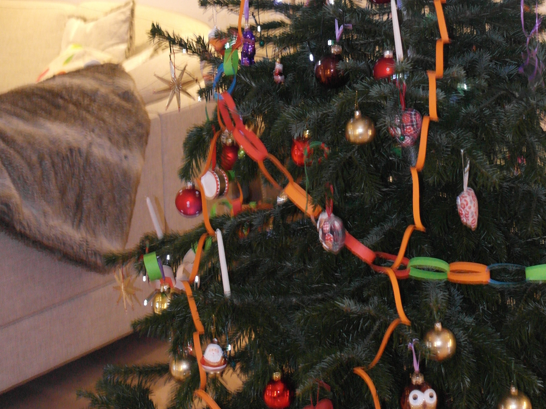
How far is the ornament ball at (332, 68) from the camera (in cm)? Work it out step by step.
Endpoints: (337, 44), (337, 86)
Physical span ≈ 8.5 cm
Span in pixels = 86 − 44 = 42 px
Focal length ≈ 1600 px
Distance from the camera = focal length × physical span ÷ span in pixels = 1600 × 8.5 ÷ 42 = 323.8 cm
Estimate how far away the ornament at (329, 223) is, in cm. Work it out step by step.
Endpoints: (327, 200), (343, 246)
Physical span ≈ 9.3 cm
Span in pixels = √((343 − 327)² + (246 − 200)²) = 49 px
Distance from the camera = focal length × physical span ÷ span in pixels = 1600 × 9.3 ÷ 49 = 303.7 cm
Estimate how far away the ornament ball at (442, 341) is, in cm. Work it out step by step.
Endpoints: (438, 321), (438, 361)
Physical span ≈ 7.2 cm
Span in pixels = 361 − 321 = 40 px
Distance from the camera = focal length × physical span ÷ span in pixels = 1600 × 7.2 ÷ 40 = 288.0 cm
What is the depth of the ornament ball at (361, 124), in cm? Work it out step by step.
Endpoints: (357, 108), (357, 144)
Physical span ≈ 7.3 cm
Span in pixels = 144 − 108 = 36 px
Distance from the camera = focal length × physical span ÷ span in pixels = 1600 × 7.3 ÷ 36 = 324.4 cm
